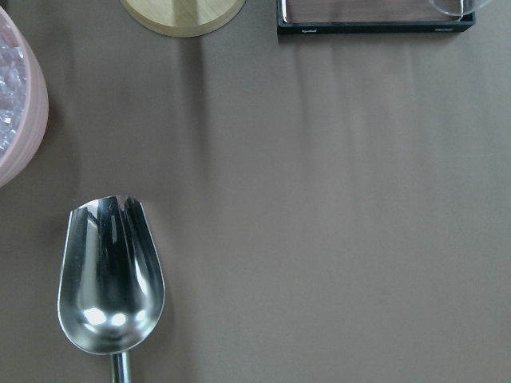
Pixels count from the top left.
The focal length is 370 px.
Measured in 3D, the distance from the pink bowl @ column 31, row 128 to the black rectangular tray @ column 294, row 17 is 27.9 cm.
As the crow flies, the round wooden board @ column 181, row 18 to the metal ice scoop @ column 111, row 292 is 28.3 cm.
